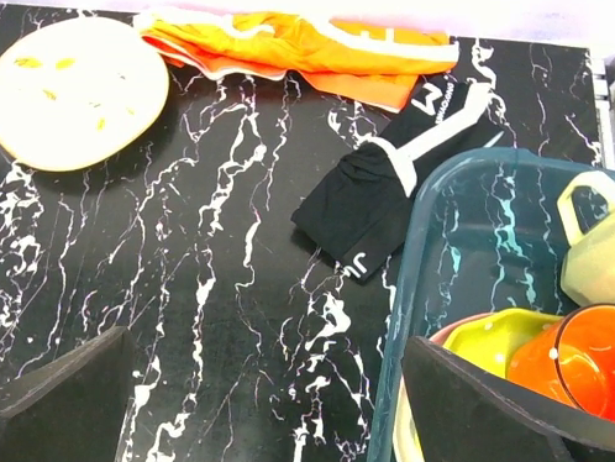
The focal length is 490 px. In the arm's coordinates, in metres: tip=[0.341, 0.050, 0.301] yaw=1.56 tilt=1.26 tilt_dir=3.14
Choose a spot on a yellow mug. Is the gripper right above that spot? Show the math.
Yellow mug: pixel (609, 250)
Spot straight below the gripper: (281, 436)
Error right in the picture ≈ 0.257 m
Error up in the picture ≈ 0.125 m
Picture right, in the arm's axes = (cos(yaw), sin(yaw)) = (cos(1.56), sin(1.56)) = (0.011, 1.000)
Picture up, in the arm's axes = (-sin(yaw), cos(yaw)) = (-1.000, 0.011)
Move = error right * picture right + error up * picture up = 0.257 * (0.011, 1.000) + 0.125 * (-1.000, 0.011) = (-0.122, 0.258) m
Target = tip + move = (0.341, 0.050) + (-0.122, 0.258) = (0.219, 0.308) m
Distance to move = sqrt((-0.122)^2 + 0.258^2) = 0.285 m
Lined up (within 0.02 m)? 0.285 >= 0.02, so no
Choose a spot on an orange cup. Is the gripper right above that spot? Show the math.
Orange cup: pixel (598, 379)
Spot straight below the gripper: (281, 436)
Error right in the picture ≈ 0.256 m
Error up in the picture ≈ 0.036 m
Picture right, in the arm's axes = (cos(yaw), sin(yaw)) = (cos(1.56), sin(1.56)) = (0.011, 1.000)
Picture up, in the arm's axes = (-sin(yaw), cos(yaw)) = (-1.000, 0.011)
Move = error right * picture right + error up * picture up = 0.256 * (0.011, 1.000) + 0.036 * (-1.000, 0.011) = (-0.033, 0.256) m
Target = tip + move = (0.341, 0.050) + (-0.033, 0.256) = (0.308, 0.306) m
Distance to move = sqrt((-0.033)^2 + 0.256^2) = 0.258 m
Lined up (within 0.02 m)? 0.258 >= 0.02, so no
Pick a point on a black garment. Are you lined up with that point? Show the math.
Black garment: pixel (387, 188)
Spot straight below the gripper: (281, 436)
Error right in the picture ≈ 0.107 m
Error up in the picture ≈ 0.223 m
Picture right, in the arm's axes = (cos(yaw), sin(yaw)) = (cos(1.56), sin(1.56)) = (0.011, 1.000)
Picture up, in the arm's axes = (-sin(yaw), cos(yaw)) = (-1.000, 0.011)
Move = error right * picture right + error up * picture up = 0.107 * (0.011, 1.000) + 0.223 * (-1.000, 0.011) = (-0.222, 0.109) m
Target = tip + move = (0.341, 0.050) + (-0.222, 0.109) = (0.119, 0.159) m
Distance to move = sqrt((-0.222)^2 + 0.109^2) = 0.247 m
Lined up (within 0.02 m)? 0.247 >= 0.02, so no
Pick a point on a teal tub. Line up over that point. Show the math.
Teal tub: pixel (461, 231)
Spot straight below the gripper: (281, 436)
Error right in the picture ≈ 0.180 m
Error up in the picture ≈ 0.188 m
Picture right, in the arm's axes = (cos(yaw), sin(yaw)) = (cos(1.56), sin(1.56)) = (0.011, 1.000)
Picture up, in the arm's axes = (-sin(yaw), cos(yaw)) = (-1.000, 0.011)
Move = error right * picture right + error up * picture up = 0.180 * (0.011, 1.000) + 0.188 * (-1.000, 0.011) = (-0.186, 0.182) m
Target = tip + move = (0.341, 0.050) + (-0.186, 0.182) = (0.155, 0.232) m
Distance to move = sqrt((-0.186)^2 + 0.182^2) = 0.260 m
Lined up before moving (within 0.02 m)? 0.260 >= 0.02, so no
